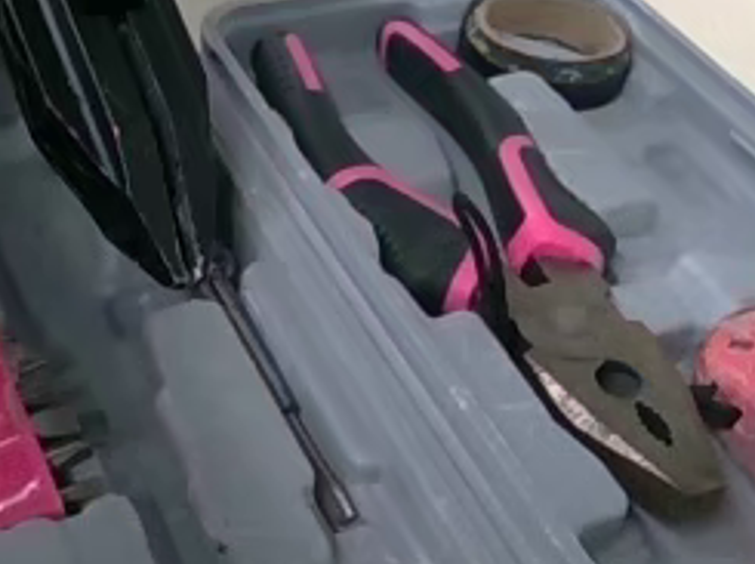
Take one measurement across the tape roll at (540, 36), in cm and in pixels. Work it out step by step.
Real size ≈ 4.2 cm
Endpoints: (471, 9), (629, 71)
Size in pixels = sqrt((629 - 471)^2 + (71 - 9)^2) = 170 px
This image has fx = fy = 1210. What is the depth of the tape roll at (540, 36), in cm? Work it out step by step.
Depth = focal length * real size / size in pixels = 1210 * 4.2 / 170 = 29.9 cm
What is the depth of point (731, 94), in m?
0.29
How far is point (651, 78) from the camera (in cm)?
29.6
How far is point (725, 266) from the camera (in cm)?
24.6
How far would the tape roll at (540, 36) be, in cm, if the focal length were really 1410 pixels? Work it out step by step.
Depth = focal length * real size / size in pixels = 1410 * 4.2 / 170 = 34.8 cm
